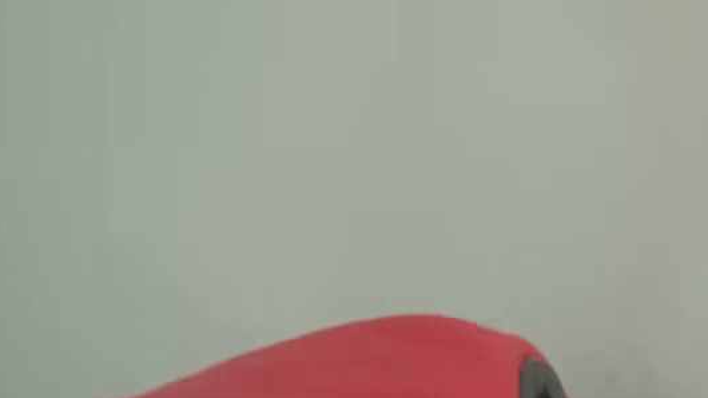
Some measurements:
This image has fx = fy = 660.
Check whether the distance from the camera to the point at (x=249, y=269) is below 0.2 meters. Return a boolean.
False

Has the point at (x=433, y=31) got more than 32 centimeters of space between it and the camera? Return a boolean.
True

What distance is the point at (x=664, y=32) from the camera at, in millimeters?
Around 581 millimeters.

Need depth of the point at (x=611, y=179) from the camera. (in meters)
Around 0.603 meters.

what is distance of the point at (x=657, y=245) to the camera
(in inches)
Around 26.0 inches.

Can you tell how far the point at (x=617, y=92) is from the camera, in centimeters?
Around 57.7 centimeters.

